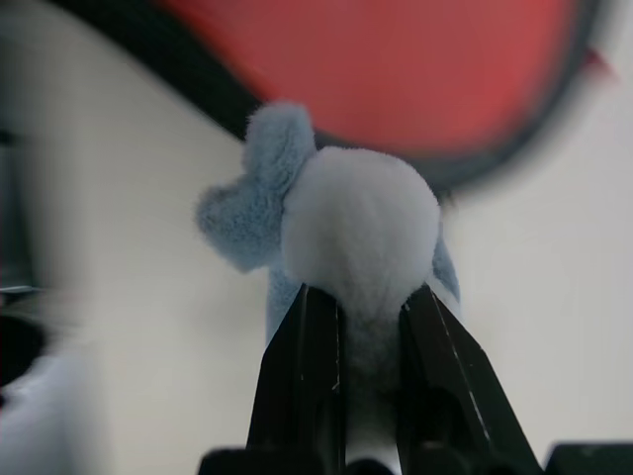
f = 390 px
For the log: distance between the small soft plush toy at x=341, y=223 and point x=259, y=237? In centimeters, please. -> Approx. 1.9 centimetres
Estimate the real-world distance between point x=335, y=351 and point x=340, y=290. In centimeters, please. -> Approx. 1.3 centimetres
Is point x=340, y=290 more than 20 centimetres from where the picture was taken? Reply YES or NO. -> NO
